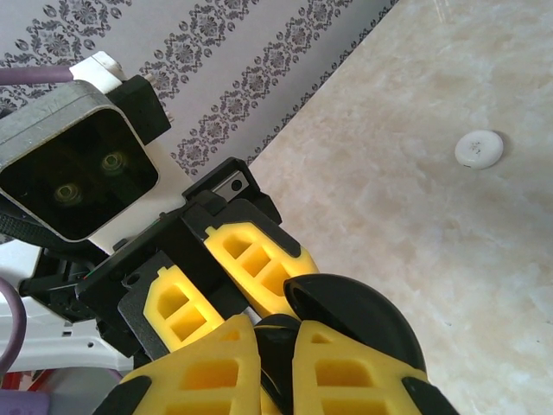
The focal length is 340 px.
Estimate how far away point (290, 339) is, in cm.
8.8
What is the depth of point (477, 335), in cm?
32.4
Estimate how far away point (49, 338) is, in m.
0.33
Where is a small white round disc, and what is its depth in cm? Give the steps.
Pixel: (479, 150)
Edge pixels: (479, 130), (479, 169)
Span in the image = 169 − 130 = 39 px
Actual span ≈ 4.7 cm
Distance = focal length × actual span / span in the image = 340 × 4.7 / 39 = 41.0 cm
